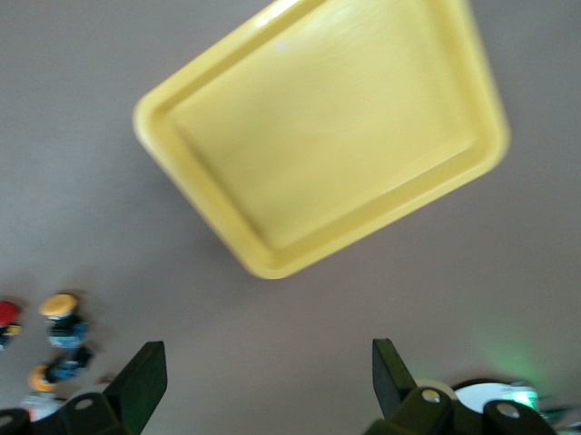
The actual distance between the spot at pixel (563, 91) and the spot at pixel (365, 336) is close to 0.404 m.
The camera is separated from the spot at pixel (508, 114) by 0.386 m.
Measured point to point, the spot at pixel (508, 114) and the spot at pixel (93, 285) are 0.567 m apart.
Between the spot at pixel (93, 285) and the spot at pixel (563, 91), the more distant from the lens is the spot at pixel (93, 285).
